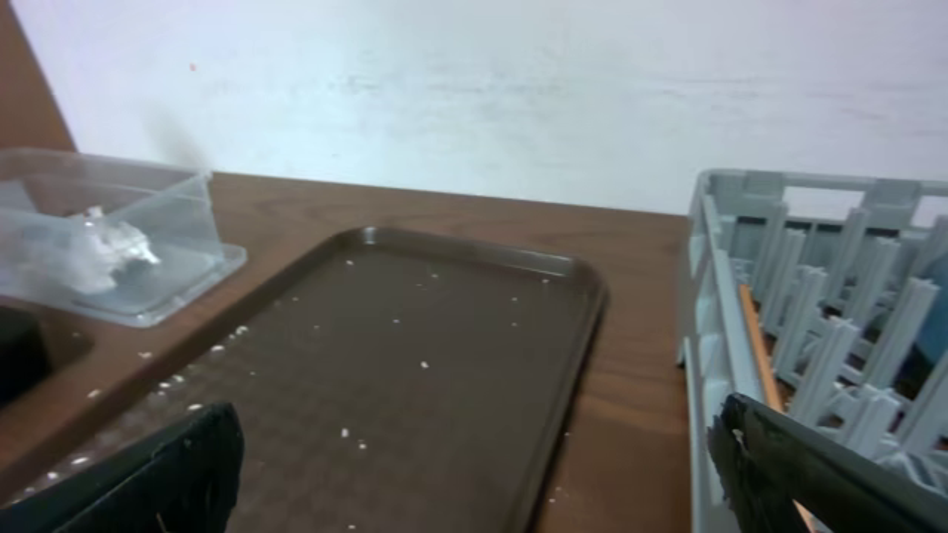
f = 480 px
Please tell me the depth of the brown serving tray at x=387, y=372 as seen from the camera. In cm, please.
=> Seen from the camera, the brown serving tray at x=387, y=372 lies at a depth of 36.0 centimetres.
The brown serving tray at x=387, y=372, relative to the gripper: left side or right side?
=> With respect to the fingers, the brown serving tray at x=387, y=372 is located on the left.
